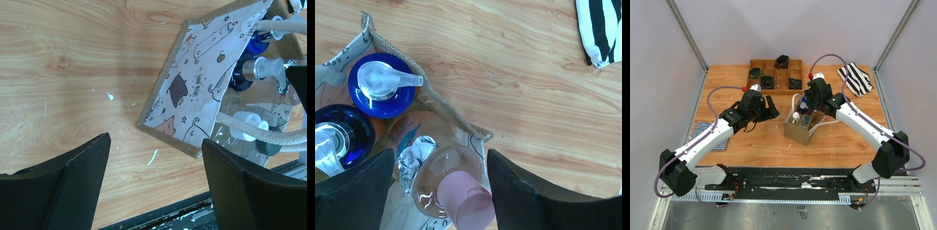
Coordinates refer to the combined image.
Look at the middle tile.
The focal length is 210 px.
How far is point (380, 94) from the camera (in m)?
0.148
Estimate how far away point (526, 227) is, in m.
0.076
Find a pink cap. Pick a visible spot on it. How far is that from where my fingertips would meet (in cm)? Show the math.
Where the fingertips would meet: pixel (439, 154), depth ≈ 14.9 cm
Pink cap: pixel (466, 206), depth ≈ 11.7 cm
Ahead = object depth − fingertip depth = 11.7 − 14.9 = -3.2 cm
Right of the fingertips ≈ 1.6 cm
Down from the fingertips ≈ 2.5 cm
Total distance = √(ahead² + right² + down²) = √((-3.2)² + 1.6² + 2.5²) = 4.4 cm
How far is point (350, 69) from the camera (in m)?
0.169
